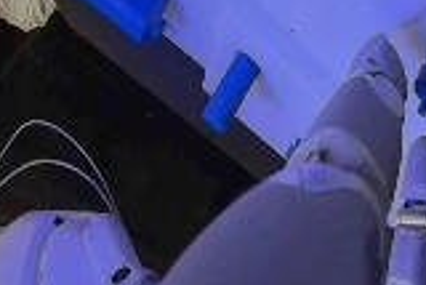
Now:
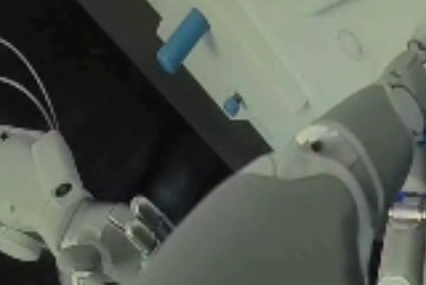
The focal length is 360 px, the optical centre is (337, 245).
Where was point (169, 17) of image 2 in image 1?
[212, 67]
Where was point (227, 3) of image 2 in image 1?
[278, 38]
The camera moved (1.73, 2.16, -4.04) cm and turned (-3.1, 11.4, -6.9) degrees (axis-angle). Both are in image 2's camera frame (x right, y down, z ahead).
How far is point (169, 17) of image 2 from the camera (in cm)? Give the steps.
Same point in image 1: (212, 67)
Lens distortion: too large to triangulate
Estimated depth ≈ 24.6 cm
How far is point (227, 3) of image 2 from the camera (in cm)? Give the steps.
Same point in image 1: (278, 38)
Lens distortion: too large to triangulate
Estimated depth ≈ 19.3 cm
